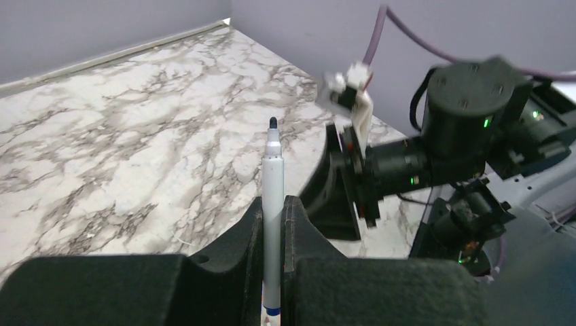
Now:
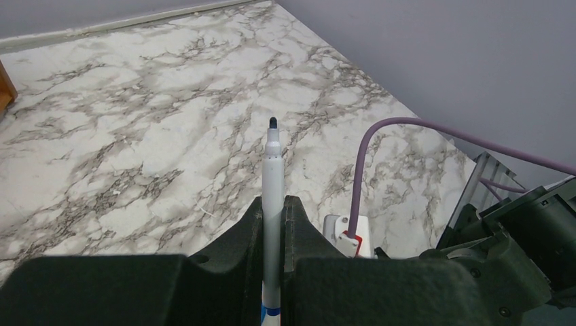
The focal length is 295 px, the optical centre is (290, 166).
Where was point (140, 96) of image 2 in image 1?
[107, 136]
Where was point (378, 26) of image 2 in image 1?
[333, 41]
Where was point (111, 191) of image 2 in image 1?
[85, 234]
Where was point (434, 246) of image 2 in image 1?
[411, 243]
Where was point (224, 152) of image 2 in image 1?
[196, 180]
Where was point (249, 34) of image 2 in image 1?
[210, 62]
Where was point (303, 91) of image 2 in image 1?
[268, 110]
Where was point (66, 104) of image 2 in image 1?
[30, 154]
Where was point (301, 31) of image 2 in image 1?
[261, 53]
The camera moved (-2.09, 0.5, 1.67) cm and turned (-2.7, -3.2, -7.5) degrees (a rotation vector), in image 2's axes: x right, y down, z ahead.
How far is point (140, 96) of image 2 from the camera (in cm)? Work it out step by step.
In image 1: (107, 136)
Lens distortion: small
Without the rotation = (107, 136) rotated by (2.7, 3.2, 7.5) degrees = (134, 101)
Disparity in x = 134 - 140 = -6 px, too small to triangulate
Depth by eye ≈ 49.1 cm
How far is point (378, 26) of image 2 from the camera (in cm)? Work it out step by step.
In image 1: (333, 41)
Lens distortion: small
Without the rotation = (333, 41) rotated by (2.7, 3.2, 7.5) degrees = (369, 31)
Disparity in x = 369 - 378 = -9 px, too small to triangulate
Depth by eye ≈ 74.1 cm
